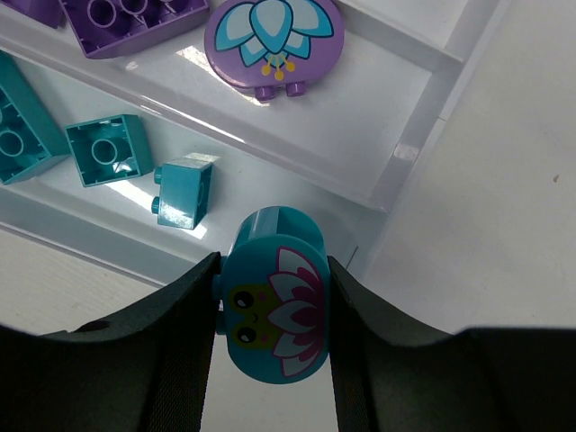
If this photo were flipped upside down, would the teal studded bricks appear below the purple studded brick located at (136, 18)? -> No.
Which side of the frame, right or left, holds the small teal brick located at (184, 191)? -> Left.
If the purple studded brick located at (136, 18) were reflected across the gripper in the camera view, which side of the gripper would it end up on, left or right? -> Right.
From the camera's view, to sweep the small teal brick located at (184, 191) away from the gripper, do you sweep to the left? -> Yes.
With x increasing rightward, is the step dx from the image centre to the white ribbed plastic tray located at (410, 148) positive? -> Yes.
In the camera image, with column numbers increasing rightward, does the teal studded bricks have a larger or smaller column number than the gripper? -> Smaller.
